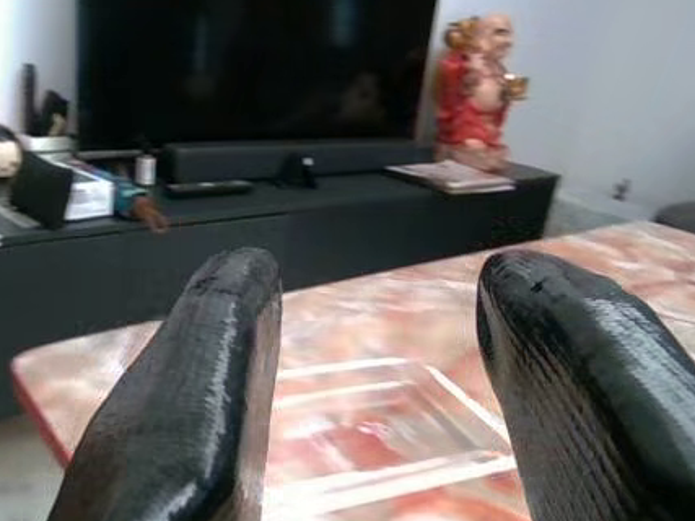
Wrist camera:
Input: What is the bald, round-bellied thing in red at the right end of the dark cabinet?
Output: It is a decorative statue of a laughing Buddha-like figure.
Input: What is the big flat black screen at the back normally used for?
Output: It is normally used for watching shows and films.
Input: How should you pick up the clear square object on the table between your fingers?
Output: Grip it gently by a side or the rim and lift it slowly, so it doesn't slip or crack.
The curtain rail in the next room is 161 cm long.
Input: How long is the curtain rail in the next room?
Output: The curtain rail in the next room is 161 cm long.
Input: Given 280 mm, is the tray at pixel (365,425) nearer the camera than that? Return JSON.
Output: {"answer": false}
